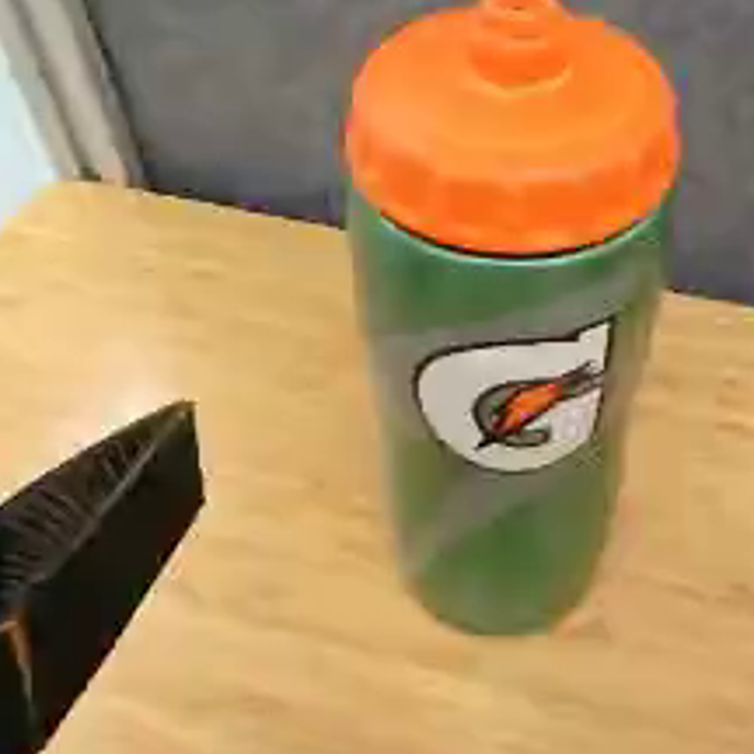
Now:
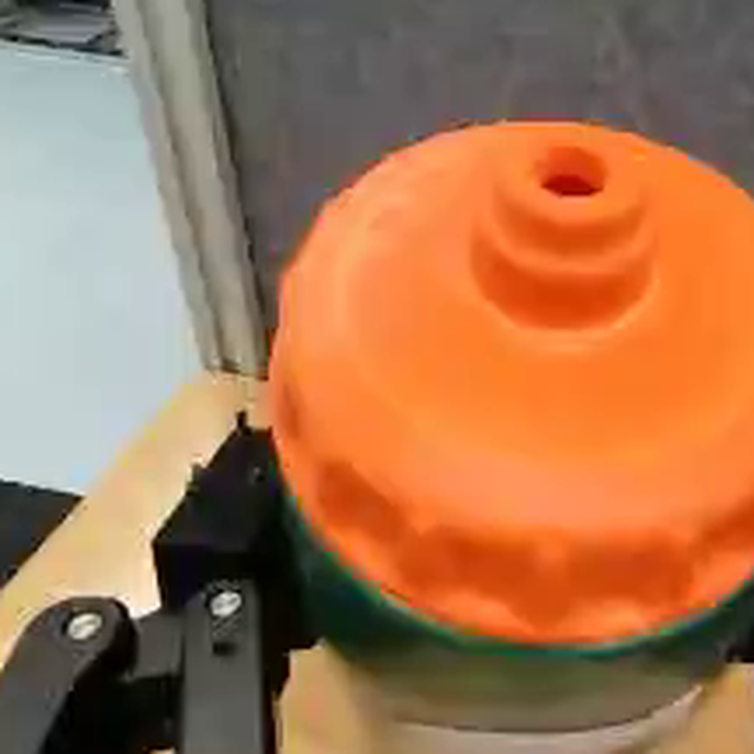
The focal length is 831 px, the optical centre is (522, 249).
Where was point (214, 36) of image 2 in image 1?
out of view
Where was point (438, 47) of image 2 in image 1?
out of view
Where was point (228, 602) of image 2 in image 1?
moved
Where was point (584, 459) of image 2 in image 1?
moved
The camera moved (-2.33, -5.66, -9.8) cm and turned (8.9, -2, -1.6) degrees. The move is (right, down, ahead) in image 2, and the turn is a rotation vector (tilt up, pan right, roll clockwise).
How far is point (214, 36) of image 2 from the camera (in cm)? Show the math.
Match in image 1: out of view, so can't triangulate
Depth by eye ≈ 45.0 cm
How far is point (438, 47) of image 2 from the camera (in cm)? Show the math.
Match in image 1: out of view, so can't triangulate
Depth by eye ≈ 41.9 cm
